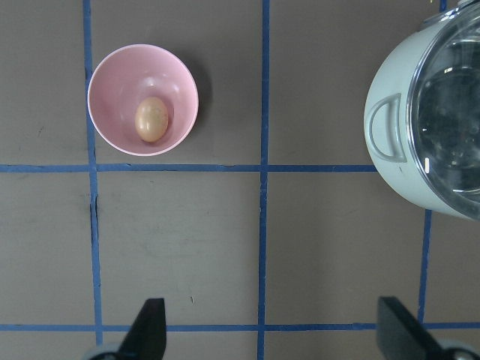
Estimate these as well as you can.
[request] What lateral offset do the fingertips have to make up to be aligned with the pot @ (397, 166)? (Unit: metres)
[reply] right by 0.156 metres
[request] What lateral offset do the fingertips have to make up to be aligned with the egg? (Unit: metres)
[reply] left by 0.129 metres
[request] I need the approach-axis distance from the fingertips to the egg. (Unit: metres)
[reply] 0.295 metres
